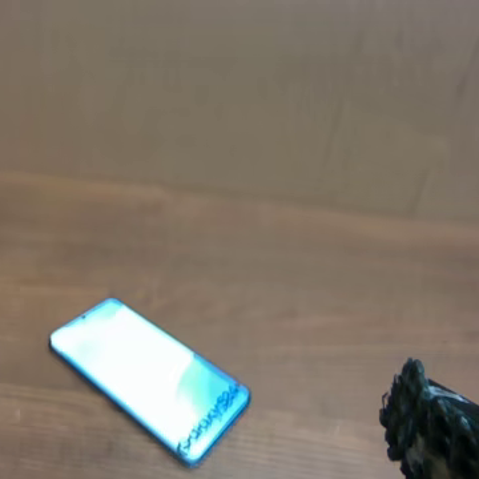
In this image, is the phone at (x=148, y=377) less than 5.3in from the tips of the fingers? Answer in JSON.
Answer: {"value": false}
